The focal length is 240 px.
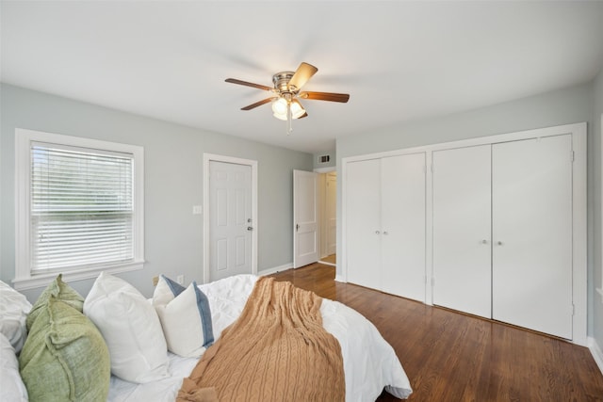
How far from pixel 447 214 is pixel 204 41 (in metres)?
3.00

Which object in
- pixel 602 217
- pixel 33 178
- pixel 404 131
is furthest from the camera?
pixel 404 131

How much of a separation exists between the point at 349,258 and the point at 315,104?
2383mm

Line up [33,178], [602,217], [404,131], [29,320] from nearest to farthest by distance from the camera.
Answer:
1. [29,320]
2. [602,217]
3. [33,178]
4. [404,131]

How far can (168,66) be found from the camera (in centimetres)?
190

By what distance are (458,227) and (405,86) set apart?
1.75 m

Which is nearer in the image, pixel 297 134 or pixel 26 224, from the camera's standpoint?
pixel 26 224

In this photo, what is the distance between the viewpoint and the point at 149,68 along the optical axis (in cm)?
192

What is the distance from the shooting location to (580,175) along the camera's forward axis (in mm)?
2211

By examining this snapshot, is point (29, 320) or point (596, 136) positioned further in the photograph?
point (596, 136)

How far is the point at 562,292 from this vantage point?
2307 mm

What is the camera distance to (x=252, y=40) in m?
1.61

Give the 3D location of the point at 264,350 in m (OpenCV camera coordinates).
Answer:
(-0.19, 0.78, 1.26)

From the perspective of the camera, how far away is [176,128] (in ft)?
10.7

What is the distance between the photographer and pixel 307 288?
11.9 ft

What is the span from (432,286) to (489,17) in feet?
9.09

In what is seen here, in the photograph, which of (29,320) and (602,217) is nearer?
(29,320)

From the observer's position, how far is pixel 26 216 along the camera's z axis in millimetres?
2234

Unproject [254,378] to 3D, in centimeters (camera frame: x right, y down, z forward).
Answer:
(-21, 79, 108)

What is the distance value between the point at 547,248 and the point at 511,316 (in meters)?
0.81

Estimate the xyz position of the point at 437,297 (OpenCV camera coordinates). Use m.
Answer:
(1.70, 1.20, 3.03)

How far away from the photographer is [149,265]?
9.78 ft

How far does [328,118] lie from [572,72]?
2.17 m
